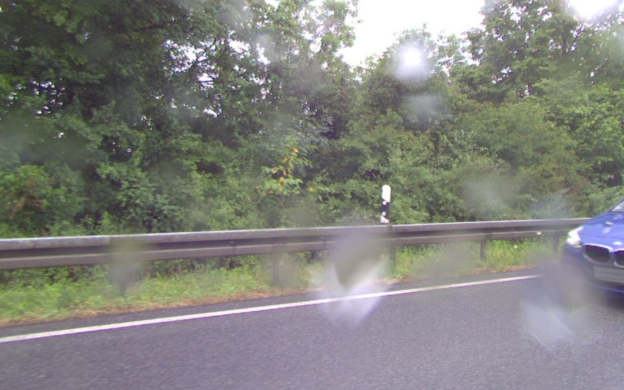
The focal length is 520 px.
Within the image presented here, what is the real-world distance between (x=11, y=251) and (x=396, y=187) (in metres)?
7.32

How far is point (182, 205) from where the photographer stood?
8975 millimetres

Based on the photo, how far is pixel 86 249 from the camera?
5716mm

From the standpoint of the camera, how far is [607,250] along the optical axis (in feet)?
23.3

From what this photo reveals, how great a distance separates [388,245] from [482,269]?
1.56m

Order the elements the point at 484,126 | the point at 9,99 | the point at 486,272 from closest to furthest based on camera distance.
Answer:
the point at 486,272 < the point at 9,99 < the point at 484,126

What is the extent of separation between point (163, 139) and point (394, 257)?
15.5 ft

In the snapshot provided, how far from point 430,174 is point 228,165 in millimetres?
4605

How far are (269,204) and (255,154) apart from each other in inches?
49.5

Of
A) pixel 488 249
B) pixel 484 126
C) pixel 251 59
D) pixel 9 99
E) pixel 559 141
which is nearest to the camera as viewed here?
pixel 9 99

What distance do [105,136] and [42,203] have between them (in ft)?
6.17

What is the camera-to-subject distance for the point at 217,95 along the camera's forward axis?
1073 centimetres

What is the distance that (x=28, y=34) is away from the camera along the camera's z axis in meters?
8.36

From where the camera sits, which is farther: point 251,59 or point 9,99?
point 251,59

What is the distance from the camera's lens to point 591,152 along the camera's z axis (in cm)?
1581

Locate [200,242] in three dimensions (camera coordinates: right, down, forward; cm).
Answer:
(-136, 56, 638)

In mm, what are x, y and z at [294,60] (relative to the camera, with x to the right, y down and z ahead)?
(-399, -2966, 11797)

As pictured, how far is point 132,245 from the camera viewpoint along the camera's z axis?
236 inches

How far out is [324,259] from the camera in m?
9.09

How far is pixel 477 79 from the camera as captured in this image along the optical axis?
65.6 feet

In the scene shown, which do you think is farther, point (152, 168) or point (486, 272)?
point (152, 168)

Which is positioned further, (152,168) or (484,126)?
(484,126)

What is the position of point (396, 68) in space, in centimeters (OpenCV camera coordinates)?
(203, -294, 1250)
